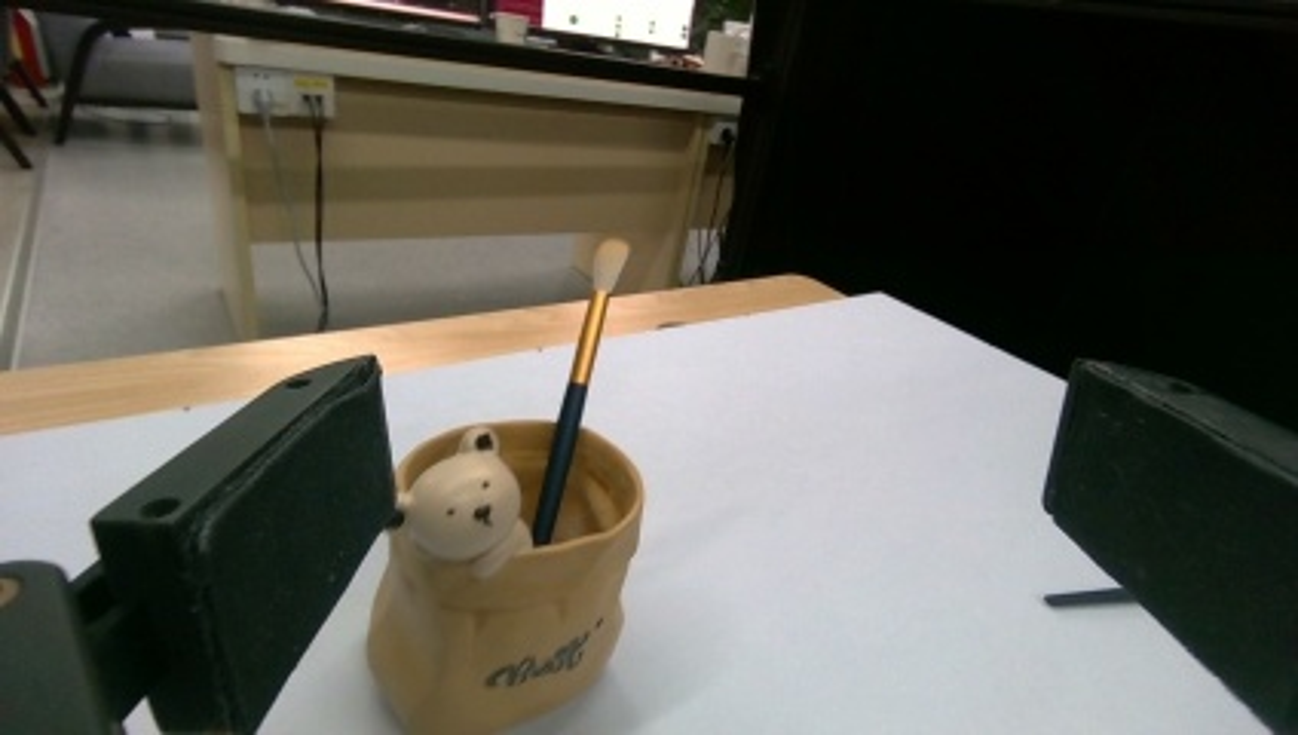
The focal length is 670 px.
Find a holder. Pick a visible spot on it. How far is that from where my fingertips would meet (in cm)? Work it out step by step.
Where the fingertips would meet: pixel (704, 411), depth ≈ 11.4 cm
Holder: pixel (506, 589), depth ≈ 18.0 cm
Forward = object depth - fingertip depth = 18.0 - 11.4 = 6.6 cm
Right of the fingertips ≈ -4.8 cm
Down from the fingertips ≈ 5.3 cm
Distance = √(forward² + right² + down²) = √(6.6² + (-4.8)² + 5.3²) = 9.7 cm
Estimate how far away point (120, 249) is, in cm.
204.5
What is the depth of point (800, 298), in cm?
67.6
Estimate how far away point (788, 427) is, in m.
0.41
